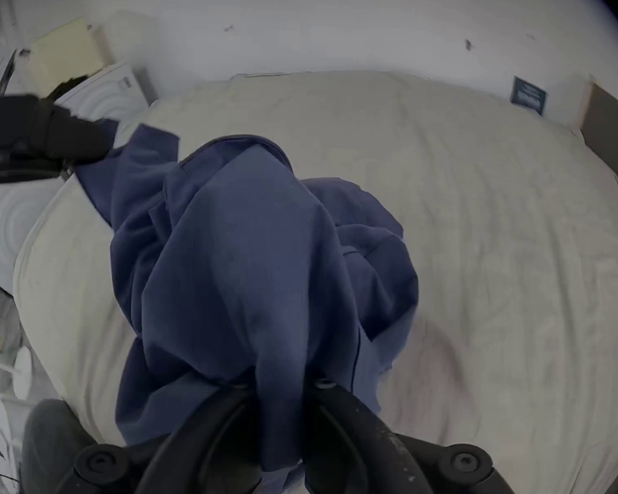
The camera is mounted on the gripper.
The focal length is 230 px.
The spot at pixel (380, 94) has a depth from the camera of 18.5 in.
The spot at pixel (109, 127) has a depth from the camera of 4.4 in.
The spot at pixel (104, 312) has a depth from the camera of 7.6 in.
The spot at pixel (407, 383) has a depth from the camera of 5.4 in.
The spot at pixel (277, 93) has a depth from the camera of 21.2 in.
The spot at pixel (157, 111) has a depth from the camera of 27.8 in.
